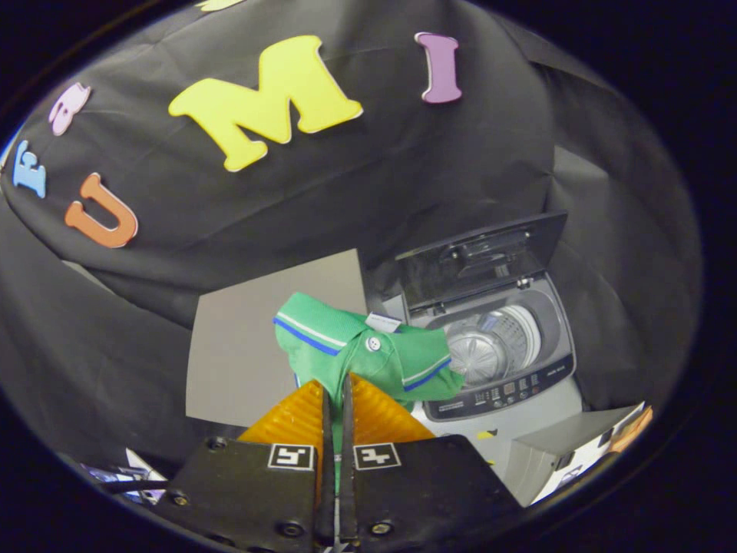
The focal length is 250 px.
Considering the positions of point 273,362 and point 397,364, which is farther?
point 273,362

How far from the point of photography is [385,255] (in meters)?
0.999

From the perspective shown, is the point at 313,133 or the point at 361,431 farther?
the point at 313,133

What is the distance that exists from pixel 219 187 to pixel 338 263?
1.325 ft

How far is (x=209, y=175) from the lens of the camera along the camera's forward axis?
0.455 m

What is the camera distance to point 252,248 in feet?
2.437

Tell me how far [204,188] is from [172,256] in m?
0.332

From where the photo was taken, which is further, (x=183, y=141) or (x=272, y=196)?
(x=272, y=196)

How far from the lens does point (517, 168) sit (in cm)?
61.9

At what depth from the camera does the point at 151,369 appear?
0.638m

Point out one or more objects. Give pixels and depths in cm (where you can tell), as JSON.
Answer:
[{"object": "washing machine", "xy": [503, 383]}, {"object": "green polo shirt", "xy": [363, 350], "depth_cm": 14.4}, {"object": "drum", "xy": [494, 346]}]

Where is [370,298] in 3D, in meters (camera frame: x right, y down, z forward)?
(0.003, 0.038, 0.379)

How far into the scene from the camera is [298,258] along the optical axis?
0.864 m

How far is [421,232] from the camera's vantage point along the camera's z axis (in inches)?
36.83

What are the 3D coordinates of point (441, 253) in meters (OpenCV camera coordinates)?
(0.126, -0.044, 0.408)

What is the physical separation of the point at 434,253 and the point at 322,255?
561 millimetres

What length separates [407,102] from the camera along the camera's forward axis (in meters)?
0.433

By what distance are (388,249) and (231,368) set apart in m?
0.767
